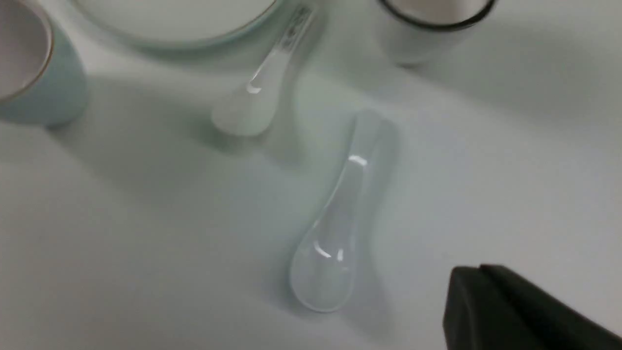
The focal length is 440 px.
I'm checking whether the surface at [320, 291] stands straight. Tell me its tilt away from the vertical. 89 deg
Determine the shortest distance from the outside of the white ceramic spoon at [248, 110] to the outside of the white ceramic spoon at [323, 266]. 5.7 cm
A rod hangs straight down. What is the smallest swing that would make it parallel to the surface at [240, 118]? 81 deg
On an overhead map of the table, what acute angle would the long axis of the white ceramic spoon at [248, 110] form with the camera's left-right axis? 55 deg
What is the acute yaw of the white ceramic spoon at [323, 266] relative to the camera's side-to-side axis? 79 deg
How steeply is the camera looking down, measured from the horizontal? 73 deg
